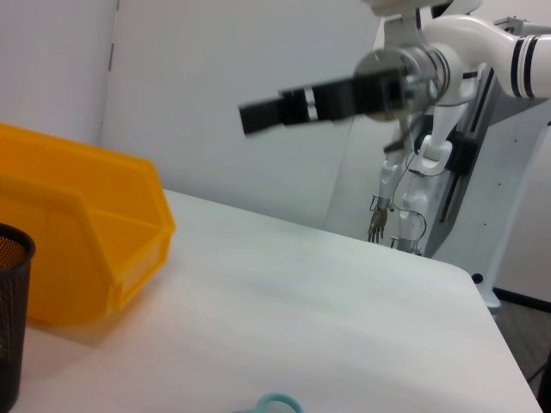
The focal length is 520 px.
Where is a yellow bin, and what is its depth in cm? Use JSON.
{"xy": [87, 233], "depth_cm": 38.3}
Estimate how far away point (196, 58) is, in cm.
81.7
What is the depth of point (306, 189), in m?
0.840
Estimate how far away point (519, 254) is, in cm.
259.7
